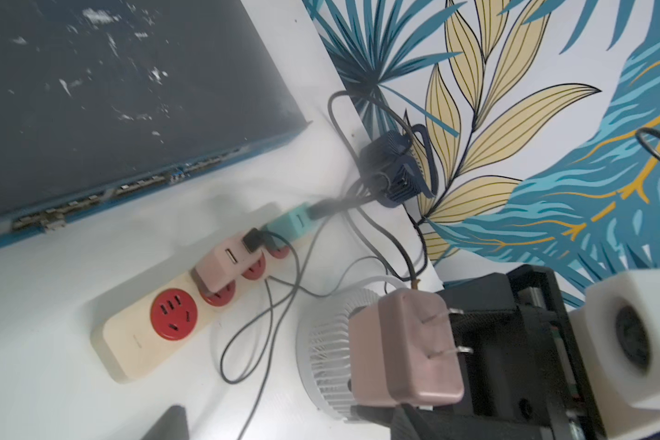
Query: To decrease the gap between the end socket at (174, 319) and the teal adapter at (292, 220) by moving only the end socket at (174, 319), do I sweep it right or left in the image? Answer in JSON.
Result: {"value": "right"}
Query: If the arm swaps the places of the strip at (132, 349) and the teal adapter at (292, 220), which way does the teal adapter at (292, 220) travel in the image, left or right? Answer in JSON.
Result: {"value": "left"}
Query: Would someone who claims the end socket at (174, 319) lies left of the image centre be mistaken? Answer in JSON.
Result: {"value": "no"}
